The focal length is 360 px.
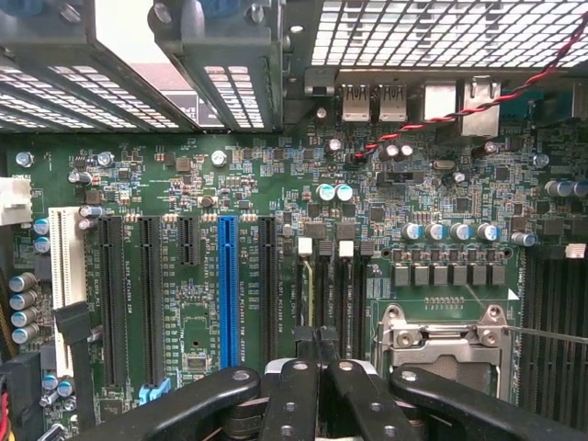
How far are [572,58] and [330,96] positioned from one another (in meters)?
0.100

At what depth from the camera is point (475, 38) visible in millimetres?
126

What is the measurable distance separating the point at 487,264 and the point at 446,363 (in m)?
0.059

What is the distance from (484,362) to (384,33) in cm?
17.7

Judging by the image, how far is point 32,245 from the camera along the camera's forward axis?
191 millimetres

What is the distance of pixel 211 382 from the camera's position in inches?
3.70

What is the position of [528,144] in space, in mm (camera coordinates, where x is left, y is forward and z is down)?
(-127, 193, -43)

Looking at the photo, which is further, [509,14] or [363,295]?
[363,295]

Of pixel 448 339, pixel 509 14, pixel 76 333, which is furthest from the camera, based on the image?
pixel 448 339

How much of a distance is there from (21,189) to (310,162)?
147 mm

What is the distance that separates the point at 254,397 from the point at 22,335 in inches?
6.31

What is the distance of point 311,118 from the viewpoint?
188 millimetres

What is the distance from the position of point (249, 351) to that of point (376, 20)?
0.544ft

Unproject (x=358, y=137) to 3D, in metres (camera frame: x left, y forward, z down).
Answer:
(-0.034, 0.190, -0.046)

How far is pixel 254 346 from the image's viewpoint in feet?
0.647

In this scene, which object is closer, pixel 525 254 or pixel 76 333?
pixel 76 333

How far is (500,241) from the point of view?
196 mm

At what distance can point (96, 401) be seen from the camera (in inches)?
7.80

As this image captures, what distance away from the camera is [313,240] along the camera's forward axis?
18.9 cm

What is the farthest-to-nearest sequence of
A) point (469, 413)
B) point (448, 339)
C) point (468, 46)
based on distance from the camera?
point (448, 339) → point (468, 46) → point (469, 413)

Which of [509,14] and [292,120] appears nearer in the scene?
[509,14]

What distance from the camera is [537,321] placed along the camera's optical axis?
0.651 ft

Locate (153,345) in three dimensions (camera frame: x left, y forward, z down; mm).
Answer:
(74, 191, 64)
